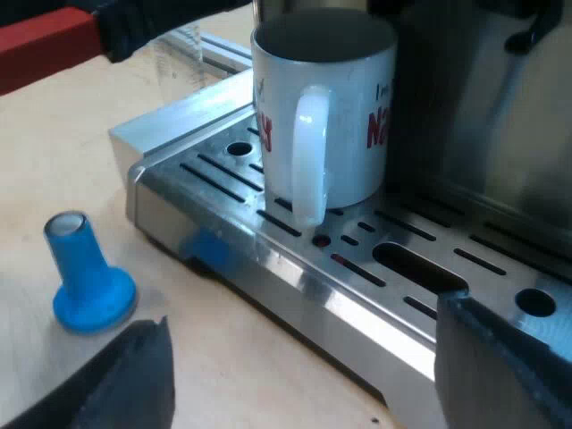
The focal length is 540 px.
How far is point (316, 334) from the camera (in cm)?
29.8
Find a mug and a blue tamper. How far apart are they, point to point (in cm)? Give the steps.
Mug: pixel (324, 60), depth ≈ 28.0 cm
Blue tamper: pixel (96, 297), depth ≈ 33.7 cm
Offset in the image plane ≈ 18.8 cm
Depth offset = 33.7 − 28.0 = 5.7 cm
Distance = √(offset in the image plane² + depth offset²) = √(18.8² + 5.7²) = 19.6 cm
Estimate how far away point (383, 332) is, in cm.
26.6
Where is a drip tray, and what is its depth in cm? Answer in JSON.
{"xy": [356, 281], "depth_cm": 28.9}
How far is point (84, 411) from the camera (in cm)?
7.5
